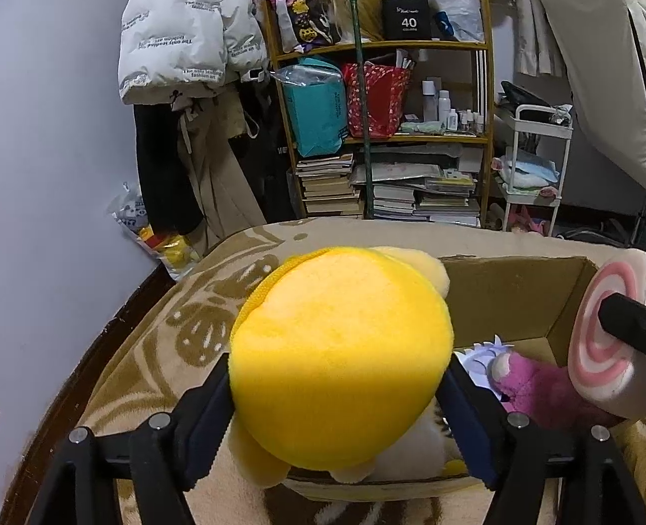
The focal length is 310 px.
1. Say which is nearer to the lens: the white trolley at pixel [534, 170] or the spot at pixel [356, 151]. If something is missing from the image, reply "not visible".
Pretty sure it's the white trolley at pixel [534, 170].
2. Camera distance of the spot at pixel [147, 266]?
I'd estimate 111.7 cm.
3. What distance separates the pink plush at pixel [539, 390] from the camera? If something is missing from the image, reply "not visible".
The depth is 15.1 cm.
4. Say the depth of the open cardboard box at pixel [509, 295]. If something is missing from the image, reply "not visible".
Roughly 22.1 cm.
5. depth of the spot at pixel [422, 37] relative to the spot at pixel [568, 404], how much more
Just about 59.3 cm.
